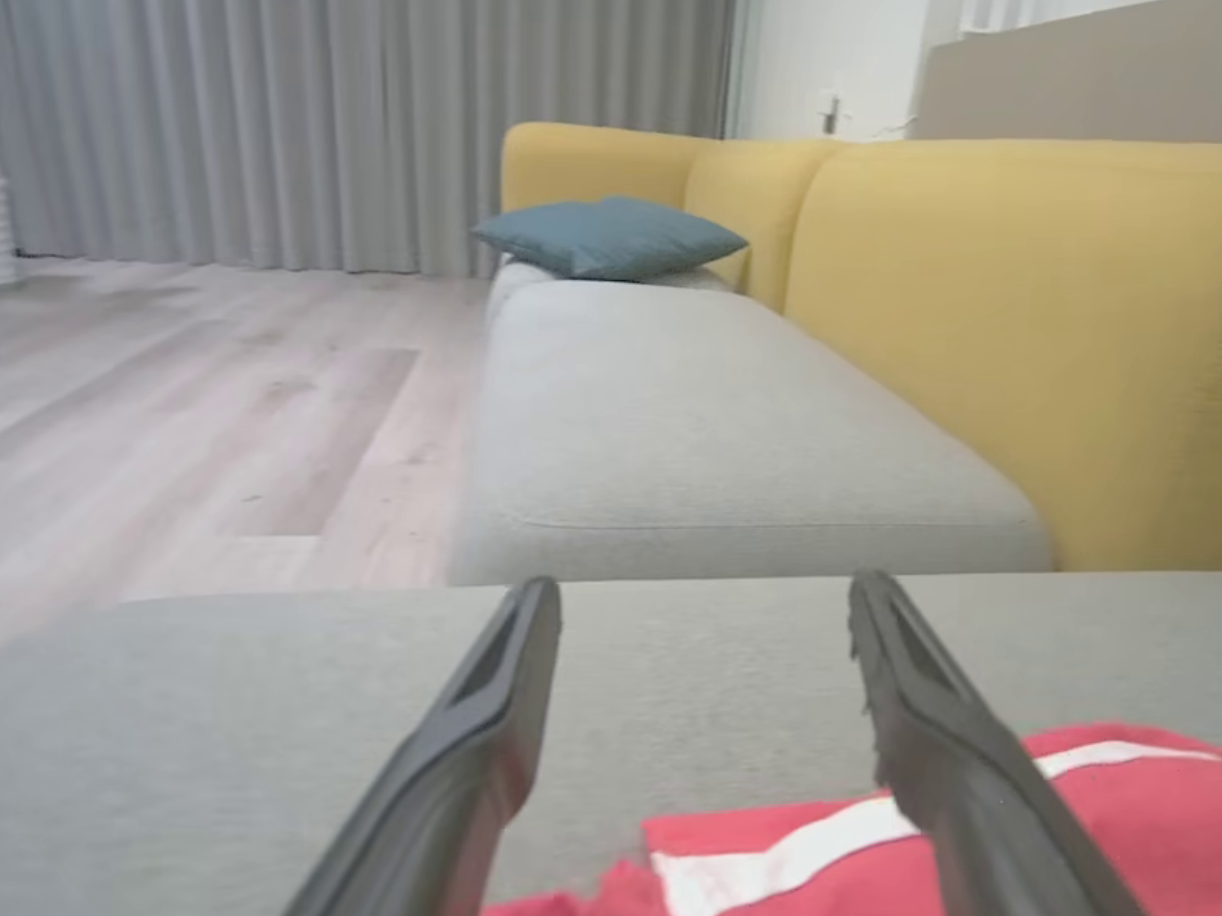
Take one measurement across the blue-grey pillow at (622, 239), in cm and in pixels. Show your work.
Actual span: about 64.3 cm
Endpoints: (476, 229), (746, 248)
Span in pixels = sqrt((746 - 476)^2 + (248 - 229)^2) = 271 px
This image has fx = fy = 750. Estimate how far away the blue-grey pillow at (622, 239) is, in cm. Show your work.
Depth = focal length * actual span / span in pixels = 750 * 64.3 / 271 = 178.0 cm
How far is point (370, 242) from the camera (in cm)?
336.9
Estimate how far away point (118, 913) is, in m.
0.24
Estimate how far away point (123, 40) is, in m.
2.85
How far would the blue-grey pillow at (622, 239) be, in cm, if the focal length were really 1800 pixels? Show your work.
Depth = focal length * actual span / span in pixels = 1800 * 64.3 / 271 = 427.1 cm
